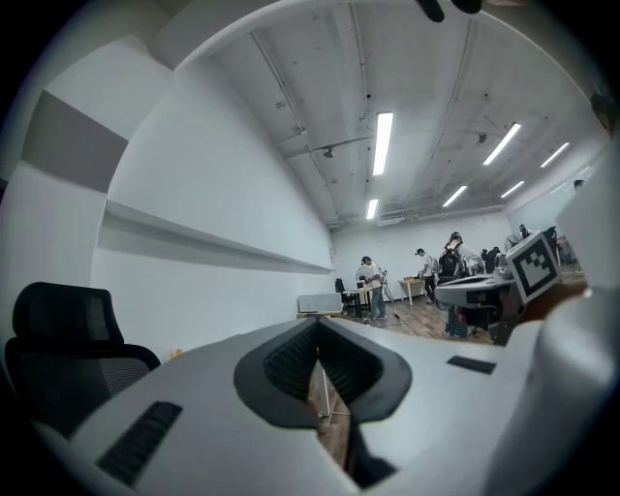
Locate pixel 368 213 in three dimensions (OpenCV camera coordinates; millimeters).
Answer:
(1547, -950, 3838)

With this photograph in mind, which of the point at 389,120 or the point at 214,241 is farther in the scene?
the point at 389,120

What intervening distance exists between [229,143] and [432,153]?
375.0 cm

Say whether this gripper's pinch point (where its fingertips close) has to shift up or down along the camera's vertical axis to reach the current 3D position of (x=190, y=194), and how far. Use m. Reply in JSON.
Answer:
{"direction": "up", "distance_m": 0.342}

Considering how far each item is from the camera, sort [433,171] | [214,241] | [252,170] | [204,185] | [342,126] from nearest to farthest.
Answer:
[204,185], [214,241], [252,170], [342,126], [433,171]

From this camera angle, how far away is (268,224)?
1.386m

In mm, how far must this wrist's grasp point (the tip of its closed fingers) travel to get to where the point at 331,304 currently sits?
1921

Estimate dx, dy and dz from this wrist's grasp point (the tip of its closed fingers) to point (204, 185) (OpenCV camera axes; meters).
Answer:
(-0.651, -0.427, 0.608)

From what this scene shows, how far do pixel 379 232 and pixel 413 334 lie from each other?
3874 millimetres

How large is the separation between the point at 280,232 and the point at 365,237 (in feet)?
14.362

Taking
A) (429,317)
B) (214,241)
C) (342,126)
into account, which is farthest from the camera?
(429,317)

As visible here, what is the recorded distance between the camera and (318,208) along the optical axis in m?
3.908

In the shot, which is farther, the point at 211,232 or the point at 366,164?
the point at 366,164

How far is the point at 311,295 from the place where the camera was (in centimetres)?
199.5

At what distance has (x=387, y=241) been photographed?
5024 mm

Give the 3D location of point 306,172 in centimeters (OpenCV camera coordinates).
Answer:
(-11.1, -139.5, 253.5)

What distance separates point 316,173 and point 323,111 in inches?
44.90

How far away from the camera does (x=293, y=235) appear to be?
1939mm

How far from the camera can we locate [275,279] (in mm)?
1619

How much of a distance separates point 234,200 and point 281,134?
138.8 centimetres

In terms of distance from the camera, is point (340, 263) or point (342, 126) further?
point (340, 263)

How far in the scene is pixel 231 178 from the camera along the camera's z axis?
0.945 meters

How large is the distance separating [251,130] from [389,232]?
5.243 m

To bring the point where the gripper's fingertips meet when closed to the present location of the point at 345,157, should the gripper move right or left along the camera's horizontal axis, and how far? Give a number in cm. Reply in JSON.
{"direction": "right", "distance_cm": 61.1}

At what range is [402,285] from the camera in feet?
14.940

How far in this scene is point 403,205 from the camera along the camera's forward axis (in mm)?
4514

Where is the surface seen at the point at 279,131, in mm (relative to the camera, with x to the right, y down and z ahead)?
(-439, -1550, 1612)
